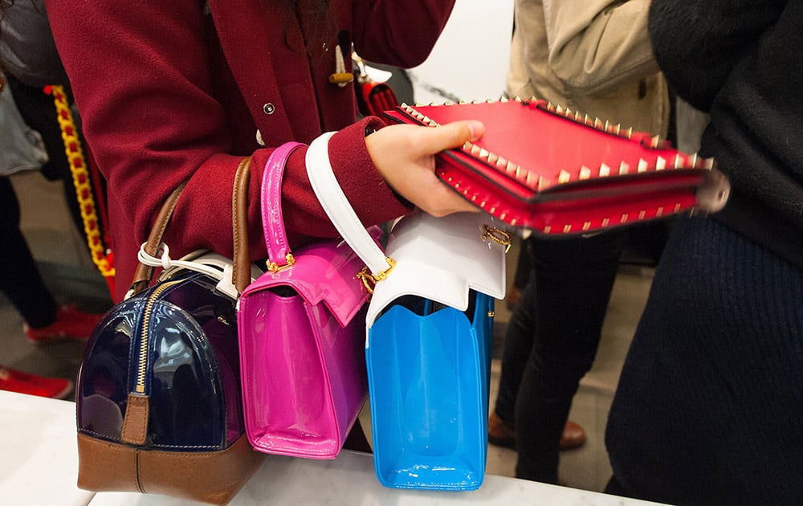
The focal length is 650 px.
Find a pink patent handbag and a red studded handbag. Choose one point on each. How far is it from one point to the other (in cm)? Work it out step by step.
Pink patent handbag: pixel (300, 338), depth ≈ 57.1 cm
Red studded handbag: pixel (566, 167), depth ≈ 48.1 cm
Gap in the image plane ≈ 25.1 cm
Depth gap = 57.1 - 48.1 = 9.0 cm
Straight-line distance = sqrt(gap in the image plane^2 + depth gap^2) = sqrt(25.1^2 + 9.0^2) = 26.7 cm
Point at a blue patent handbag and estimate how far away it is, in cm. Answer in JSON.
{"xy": [425, 336], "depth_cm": 57.8}
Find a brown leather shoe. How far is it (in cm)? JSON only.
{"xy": [509, 434], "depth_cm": 134.1}
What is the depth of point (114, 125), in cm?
58.9
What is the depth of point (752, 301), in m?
0.63
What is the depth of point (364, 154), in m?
0.56
